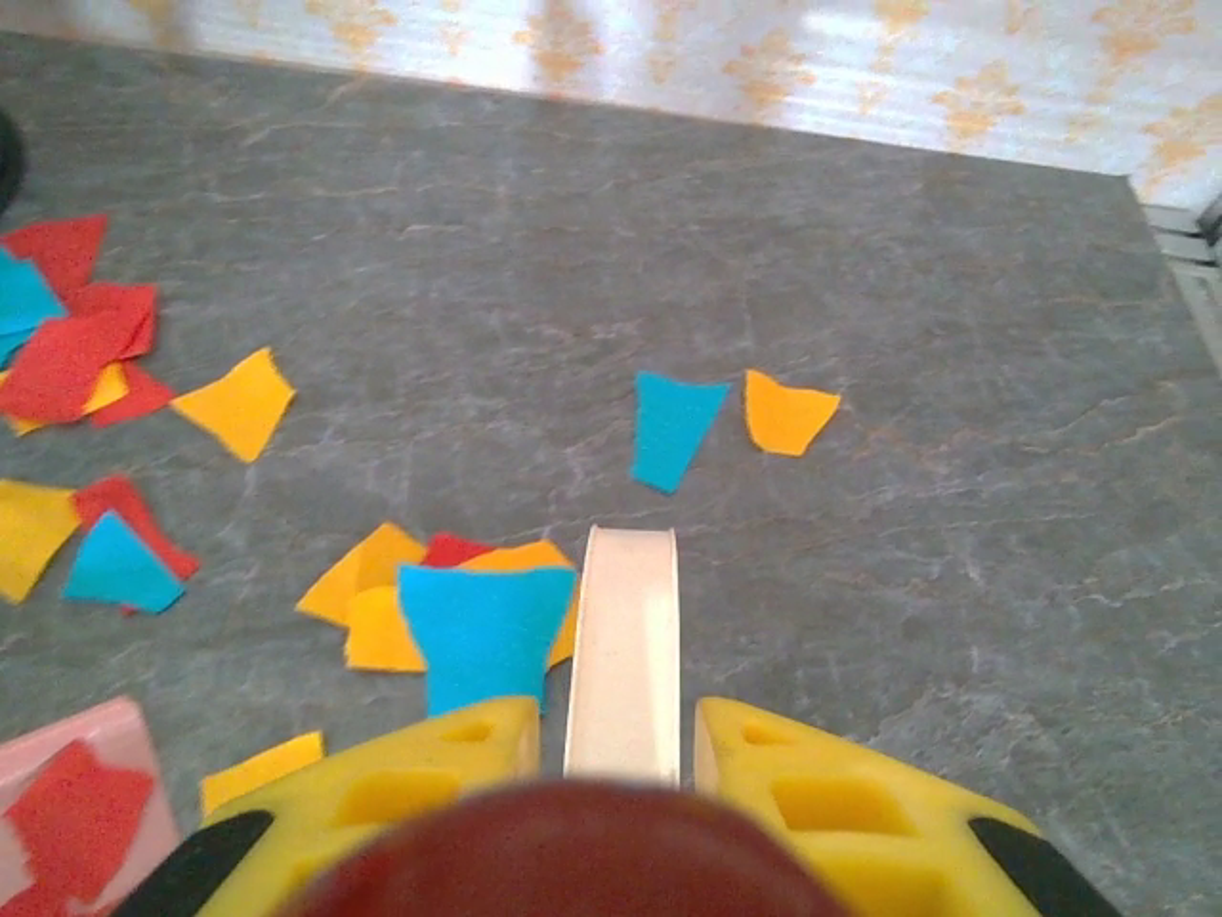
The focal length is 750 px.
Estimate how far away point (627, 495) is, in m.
0.345
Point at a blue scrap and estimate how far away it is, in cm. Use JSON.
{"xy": [674, 425], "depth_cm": 36.9}
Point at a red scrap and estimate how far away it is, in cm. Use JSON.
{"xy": [67, 812], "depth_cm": 25.5}
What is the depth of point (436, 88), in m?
0.520
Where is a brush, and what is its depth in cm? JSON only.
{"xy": [631, 652], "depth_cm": 15.9}
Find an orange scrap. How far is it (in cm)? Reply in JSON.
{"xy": [787, 411], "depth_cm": 37.9}
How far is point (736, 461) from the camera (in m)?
0.360
